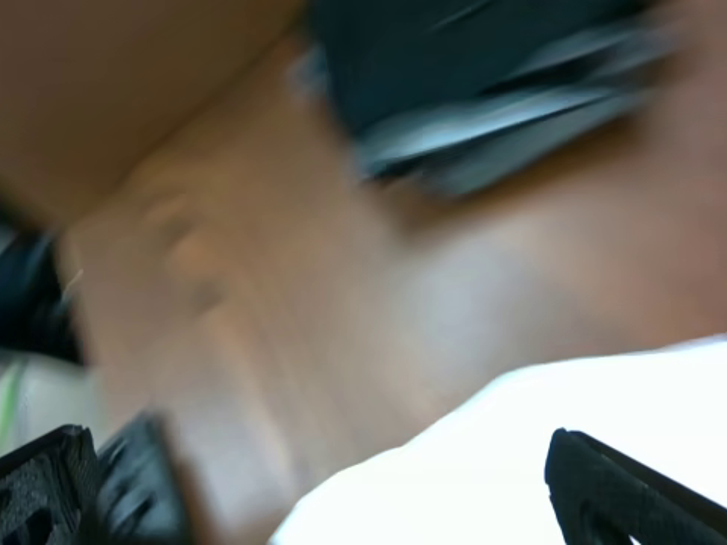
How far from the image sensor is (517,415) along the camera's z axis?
1.154ft

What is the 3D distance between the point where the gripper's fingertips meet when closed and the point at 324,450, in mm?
315

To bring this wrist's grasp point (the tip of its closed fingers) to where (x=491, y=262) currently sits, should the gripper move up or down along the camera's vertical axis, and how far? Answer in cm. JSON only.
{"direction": "up", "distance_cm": 4.3}

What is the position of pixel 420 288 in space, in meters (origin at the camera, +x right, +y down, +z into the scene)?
(0.048, 0.014, 0.429)

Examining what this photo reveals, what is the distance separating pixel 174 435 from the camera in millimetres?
451

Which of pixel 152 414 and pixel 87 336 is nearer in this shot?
pixel 152 414

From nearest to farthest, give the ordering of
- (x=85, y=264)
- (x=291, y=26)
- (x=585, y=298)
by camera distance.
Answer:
1. (x=585, y=298)
2. (x=85, y=264)
3. (x=291, y=26)

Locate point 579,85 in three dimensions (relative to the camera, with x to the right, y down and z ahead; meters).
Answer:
(0.165, -0.144, 0.392)

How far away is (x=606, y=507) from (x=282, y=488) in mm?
350

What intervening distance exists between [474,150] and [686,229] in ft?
0.546

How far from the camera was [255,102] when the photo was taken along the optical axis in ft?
2.176

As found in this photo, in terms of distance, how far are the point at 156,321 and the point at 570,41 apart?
473mm

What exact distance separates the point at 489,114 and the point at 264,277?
0.263 meters

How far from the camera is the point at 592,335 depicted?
1.180 ft

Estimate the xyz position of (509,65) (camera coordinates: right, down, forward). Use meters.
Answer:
(0.112, -0.160, 0.389)

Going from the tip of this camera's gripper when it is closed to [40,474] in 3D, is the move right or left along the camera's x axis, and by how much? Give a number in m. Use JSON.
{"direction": "left", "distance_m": 0.043}

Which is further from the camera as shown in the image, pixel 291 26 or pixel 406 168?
pixel 291 26

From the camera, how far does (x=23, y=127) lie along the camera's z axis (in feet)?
1.942

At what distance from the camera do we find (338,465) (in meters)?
0.381

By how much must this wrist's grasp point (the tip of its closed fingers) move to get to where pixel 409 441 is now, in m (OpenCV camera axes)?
(0.042, 0.091, 0.275)

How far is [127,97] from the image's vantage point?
0.641 meters

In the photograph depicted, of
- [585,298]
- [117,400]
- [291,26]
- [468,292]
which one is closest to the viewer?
[585,298]

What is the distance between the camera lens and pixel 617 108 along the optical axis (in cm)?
43.5

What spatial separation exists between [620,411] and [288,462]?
0.244m

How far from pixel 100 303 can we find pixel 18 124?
0.255 metres

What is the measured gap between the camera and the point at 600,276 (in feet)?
1.238

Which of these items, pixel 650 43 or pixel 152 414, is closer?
pixel 650 43
